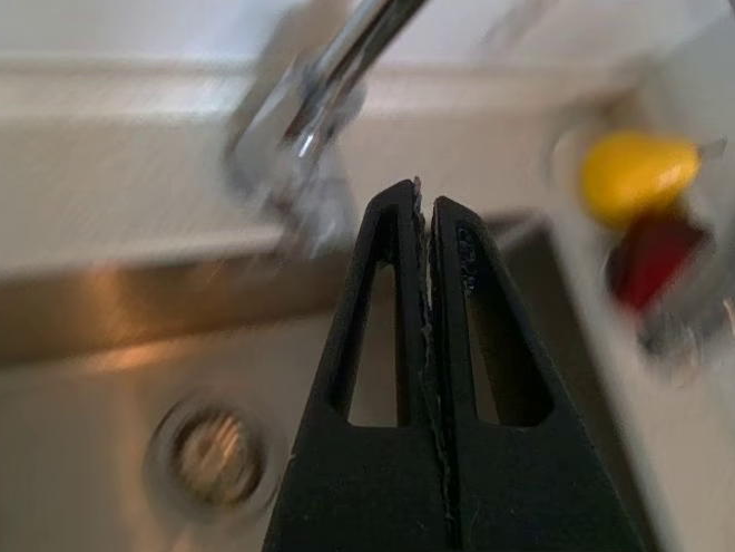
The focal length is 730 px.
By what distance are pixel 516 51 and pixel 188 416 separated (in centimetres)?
39.2

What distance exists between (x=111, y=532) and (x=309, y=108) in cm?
36.7

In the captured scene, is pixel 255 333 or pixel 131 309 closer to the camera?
pixel 131 309

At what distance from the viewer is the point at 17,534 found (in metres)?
0.522

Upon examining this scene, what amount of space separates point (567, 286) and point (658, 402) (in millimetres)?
116

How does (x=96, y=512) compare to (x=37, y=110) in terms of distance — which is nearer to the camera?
(x=37, y=110)

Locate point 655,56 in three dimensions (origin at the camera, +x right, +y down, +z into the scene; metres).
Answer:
(0.247, -0.189, 0.619)

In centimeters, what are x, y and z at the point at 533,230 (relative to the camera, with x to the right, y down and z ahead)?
(14.0, -3.9, 61.6)

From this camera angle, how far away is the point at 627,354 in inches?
23.35

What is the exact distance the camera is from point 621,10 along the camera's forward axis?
1.712ft

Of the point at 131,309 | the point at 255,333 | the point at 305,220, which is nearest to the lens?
the point at 305,220

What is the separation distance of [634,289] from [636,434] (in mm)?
112

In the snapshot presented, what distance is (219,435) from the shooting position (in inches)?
24.24

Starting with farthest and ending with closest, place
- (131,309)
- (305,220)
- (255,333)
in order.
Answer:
1. (255,333)
2. (131,309)
3. (305,220)

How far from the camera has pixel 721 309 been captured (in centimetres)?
23.8

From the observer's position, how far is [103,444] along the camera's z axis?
56.8 centimetres

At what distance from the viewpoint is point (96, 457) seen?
0.563 m

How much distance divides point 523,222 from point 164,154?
0.300m

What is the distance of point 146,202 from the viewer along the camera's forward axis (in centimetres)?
44.4

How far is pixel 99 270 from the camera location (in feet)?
1.395

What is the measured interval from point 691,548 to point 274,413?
0.345 metres

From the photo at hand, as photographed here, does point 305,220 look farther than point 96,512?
No

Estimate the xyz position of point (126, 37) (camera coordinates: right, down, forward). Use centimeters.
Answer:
(-12.8, -12.6, 37.2)
